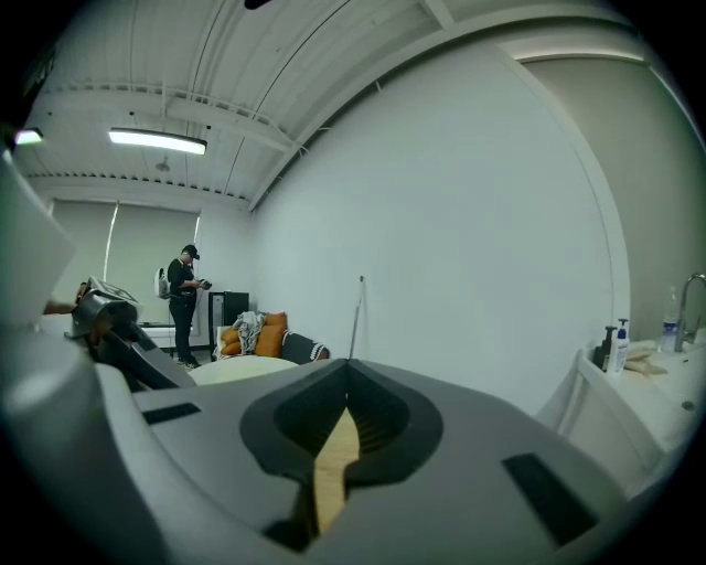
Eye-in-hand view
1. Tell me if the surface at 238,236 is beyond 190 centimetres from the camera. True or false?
True
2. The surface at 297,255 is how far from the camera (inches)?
60.6 inches
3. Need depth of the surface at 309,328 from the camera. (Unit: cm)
133.8 centimetres
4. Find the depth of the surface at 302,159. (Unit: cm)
167.6 centimetres
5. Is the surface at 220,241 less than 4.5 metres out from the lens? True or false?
True
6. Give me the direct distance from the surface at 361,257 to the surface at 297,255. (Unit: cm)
81.2 centimetres
